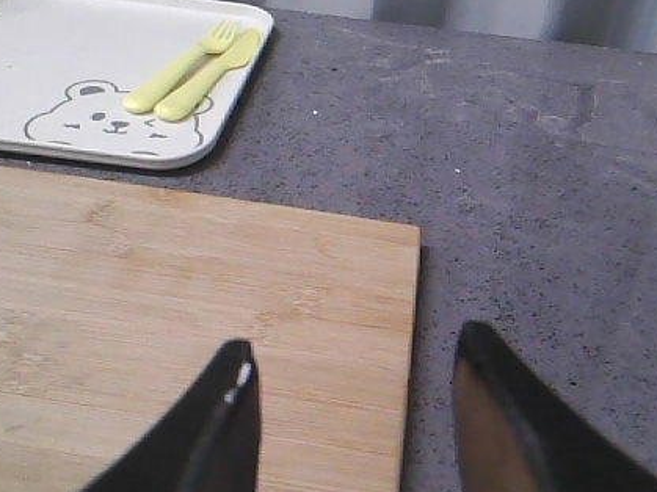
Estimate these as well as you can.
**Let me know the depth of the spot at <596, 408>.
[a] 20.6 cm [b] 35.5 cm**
[b] 35.5 cm

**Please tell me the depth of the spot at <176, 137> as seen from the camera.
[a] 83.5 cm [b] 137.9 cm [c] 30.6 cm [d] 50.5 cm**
[d] 50.5 cm

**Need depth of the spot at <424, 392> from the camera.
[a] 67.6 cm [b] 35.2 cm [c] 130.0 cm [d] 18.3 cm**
[b] 35.2 cm

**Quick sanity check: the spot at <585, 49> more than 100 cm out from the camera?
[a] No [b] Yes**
[a] No

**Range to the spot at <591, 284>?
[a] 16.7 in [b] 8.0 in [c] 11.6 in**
[a] 16.7 in

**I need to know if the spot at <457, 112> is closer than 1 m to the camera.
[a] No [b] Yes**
[b] Yes

